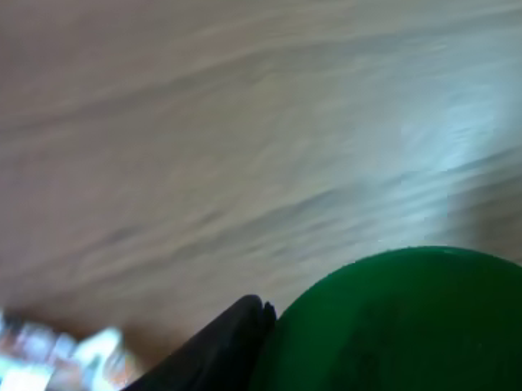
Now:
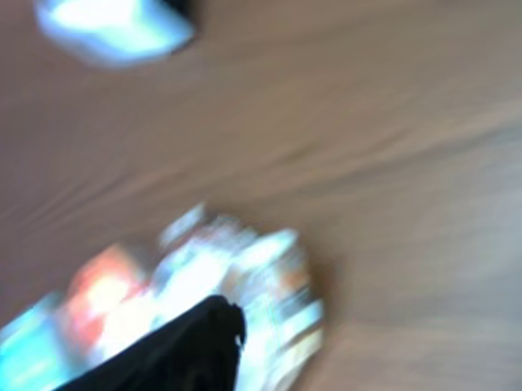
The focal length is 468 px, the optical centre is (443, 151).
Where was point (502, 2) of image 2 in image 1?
[298, 77]
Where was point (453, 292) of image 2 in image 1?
hidden
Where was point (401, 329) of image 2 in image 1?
out of view
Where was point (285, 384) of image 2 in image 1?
out of view
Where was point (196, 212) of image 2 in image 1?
out of view
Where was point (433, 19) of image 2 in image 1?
[232, 94]
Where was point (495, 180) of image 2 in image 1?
[313, 250]
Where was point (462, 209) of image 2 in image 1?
[286, 279]
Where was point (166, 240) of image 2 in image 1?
out of view
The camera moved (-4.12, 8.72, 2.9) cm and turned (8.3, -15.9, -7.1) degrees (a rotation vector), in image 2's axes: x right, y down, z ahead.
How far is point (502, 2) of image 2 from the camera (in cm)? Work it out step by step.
Match in image 1: (298, 77)
Lens distortion: small
Without the rotation = (298, 77) rotated by (-8.3, 15.9, 7.1) degrees = (439, 139)
Parallax in y = 139 - 2 = 137 px
Pixels from centre = 139 - 151 = -12 px
Depth = (focal length * move down - pixels from centre * move ahead) / parallax = (468 * 8.72 - (-12) * 2.9) / 137 = (4080.96 - (-34.8)) / 137 = 4115.76 / 137 = 30.0 cm
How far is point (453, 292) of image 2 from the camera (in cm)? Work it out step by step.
Match in image 1: hidden, so can't triangulate
Depth by eye: about 27.5 cm
